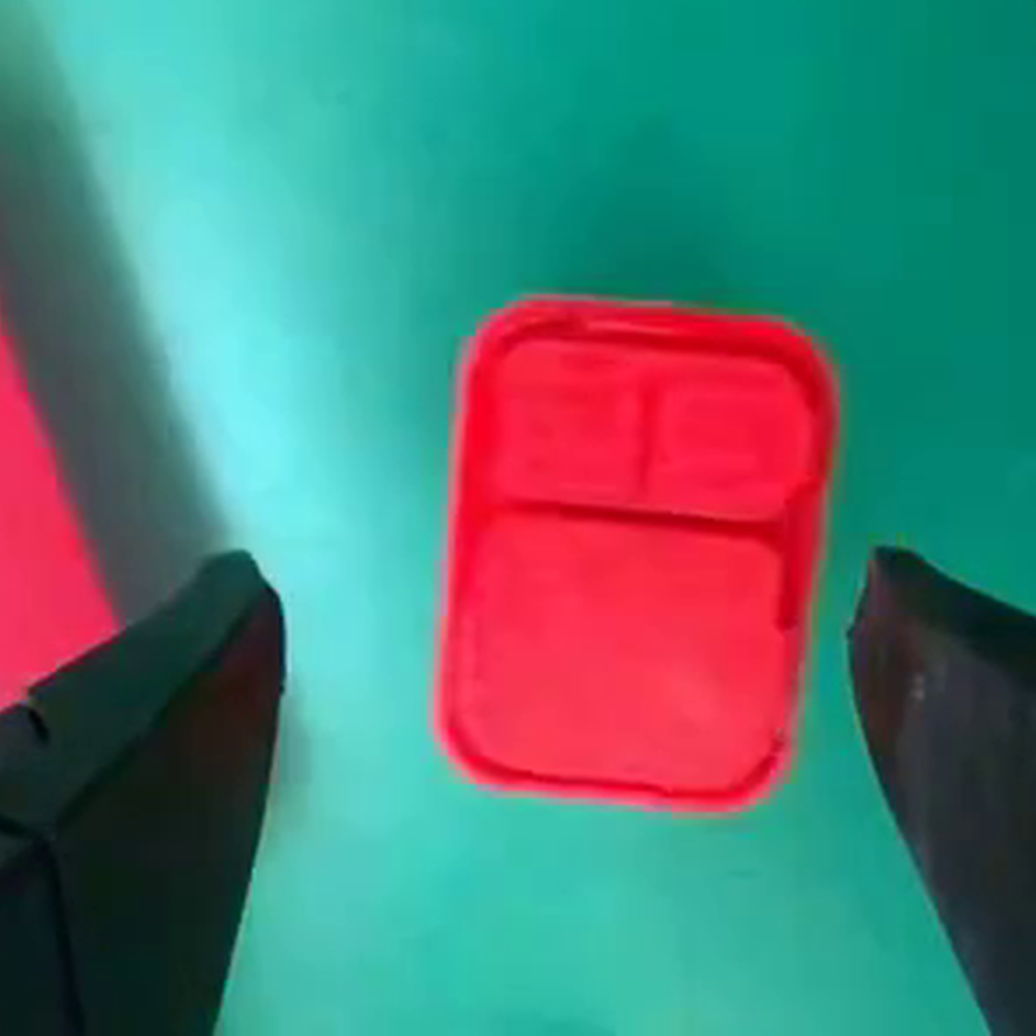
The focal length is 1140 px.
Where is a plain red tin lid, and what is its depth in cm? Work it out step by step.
Position in the image: (635, 547)
Edge pixels: (610, 804), (656, 305)
Size in pixels = √((656 − 610)² + (804 − 305)²) = 501 px
Actual size ≈ 6.8 cm
Distance from the camera = focal length × actual size ÷ size in pixels = 1140 × 6.8 ÷ 501 = 15.5 cm
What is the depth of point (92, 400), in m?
0.23
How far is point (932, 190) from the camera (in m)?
0.22
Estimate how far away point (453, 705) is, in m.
0.15
